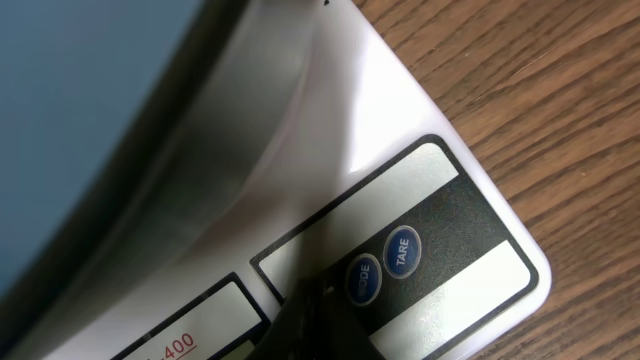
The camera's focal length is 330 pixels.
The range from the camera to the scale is 96 mm.
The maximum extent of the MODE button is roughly 15 mm.
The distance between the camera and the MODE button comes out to 97 mm.
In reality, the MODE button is 10 mm wide.
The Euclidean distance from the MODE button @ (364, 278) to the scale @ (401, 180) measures 31 mm.
